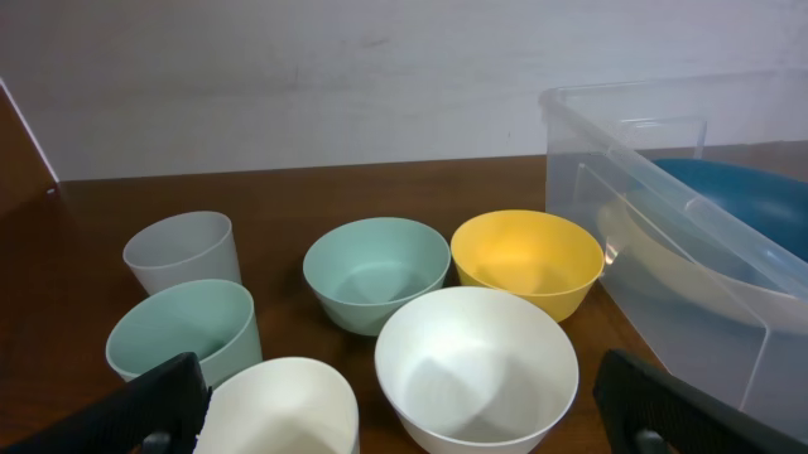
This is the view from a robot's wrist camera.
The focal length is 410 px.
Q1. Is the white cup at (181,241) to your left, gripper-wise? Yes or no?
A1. yes

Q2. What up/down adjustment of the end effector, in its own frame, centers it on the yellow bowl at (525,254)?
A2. The gripper should go 12.2 centimetres down.

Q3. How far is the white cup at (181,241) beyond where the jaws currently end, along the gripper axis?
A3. Estimated 22.6 centimetres.

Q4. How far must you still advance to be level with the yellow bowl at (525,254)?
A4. Roughly 26.9 centimetres ahead of the tips.

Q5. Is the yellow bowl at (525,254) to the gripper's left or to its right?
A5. Easy: right.

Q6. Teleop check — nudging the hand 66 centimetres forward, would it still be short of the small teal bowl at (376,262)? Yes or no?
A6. no

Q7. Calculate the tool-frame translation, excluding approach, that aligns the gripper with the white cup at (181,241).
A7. Move 18.5 centimetres left and 8.6 centimetres down.

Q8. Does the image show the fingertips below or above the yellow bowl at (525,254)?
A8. The fingertips appear below the yellow bowl at (525,254) in the image.

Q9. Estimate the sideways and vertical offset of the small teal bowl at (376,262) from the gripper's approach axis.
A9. It's 2.8 centimetres left and 13.1 centimetres down.

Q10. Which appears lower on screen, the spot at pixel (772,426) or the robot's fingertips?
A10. In the 2D image, the spot at pixel (772,426) appears lower than the robot's fingertips.

